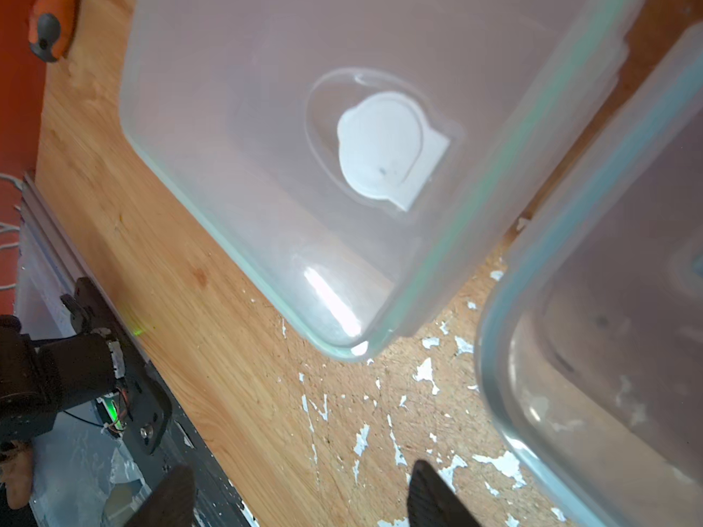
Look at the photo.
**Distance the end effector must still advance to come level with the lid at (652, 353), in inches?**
1.8in

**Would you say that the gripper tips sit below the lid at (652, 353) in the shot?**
yes

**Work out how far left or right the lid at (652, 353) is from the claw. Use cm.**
12.8cm to the right

